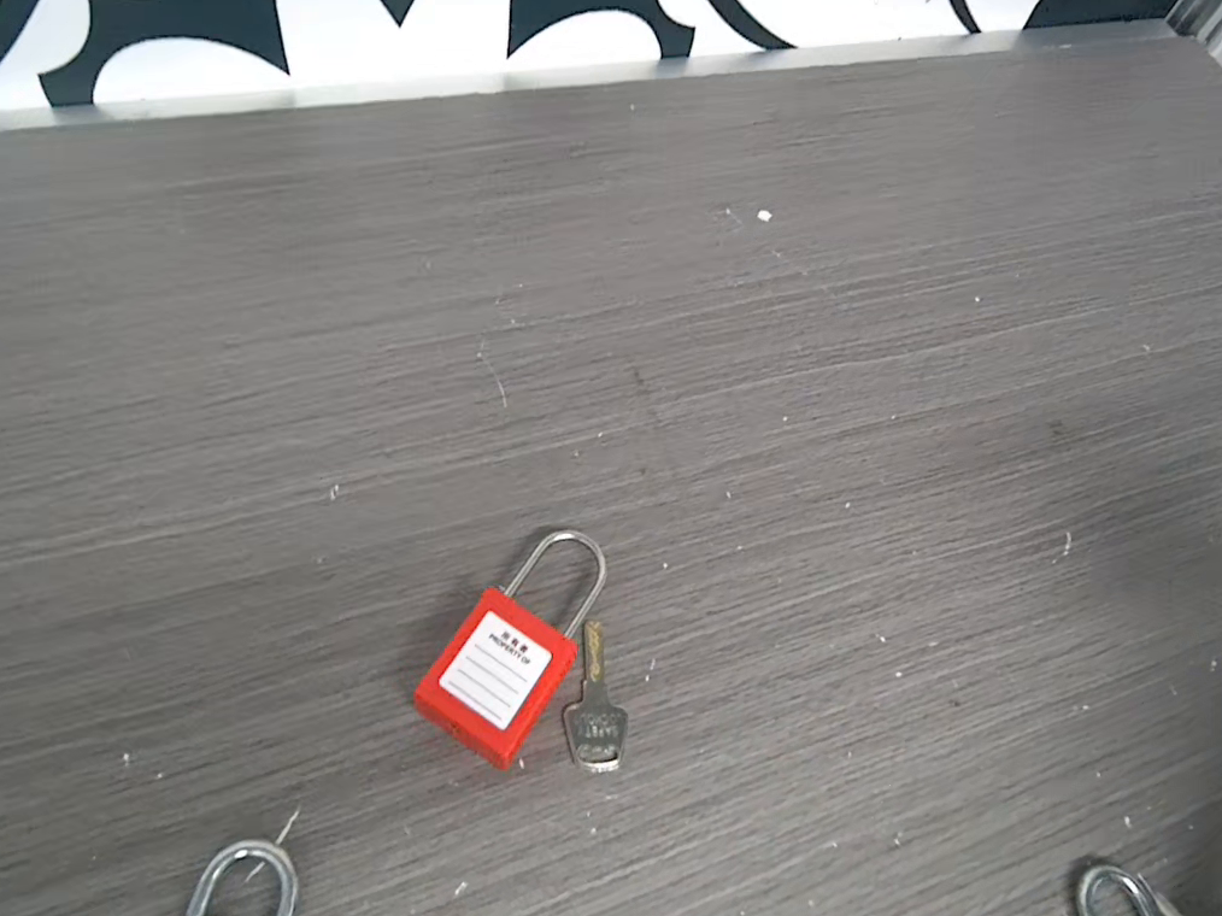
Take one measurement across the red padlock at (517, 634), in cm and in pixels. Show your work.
True size ~ 3.9 cm
Edge pixels: (476, 606), (570, 671)
Apparent size = sqrt((570 - 476)**2 + (671 - 606)**2) = 114 px
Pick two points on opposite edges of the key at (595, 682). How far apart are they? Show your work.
True size ~ 5.3 cm
Edge pixels: (595, 621), (595, 771)
Apparent size = 771 - 621 = 150 px
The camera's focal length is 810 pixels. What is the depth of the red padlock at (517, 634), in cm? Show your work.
Depth = focal length * true size / apparent size = 810 * 3.9 / 114 = 27.7 cm
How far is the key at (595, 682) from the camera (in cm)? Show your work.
Depth = focal length * true size / apparent size = 810 * 5.3 / 150 = 28.6 cm
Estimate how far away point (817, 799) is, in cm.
29.6
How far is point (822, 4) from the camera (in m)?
0.519
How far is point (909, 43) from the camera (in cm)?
54.5
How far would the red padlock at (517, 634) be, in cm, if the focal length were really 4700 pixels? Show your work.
Depth = focal length * true size / apparent size = 4700 * 3.9 / 114 = 160.8 cm
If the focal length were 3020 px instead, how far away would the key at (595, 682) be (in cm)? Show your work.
Depth = focal length * true size / apparent size = 3020 * 5.3 / 150 = 106.7 cm
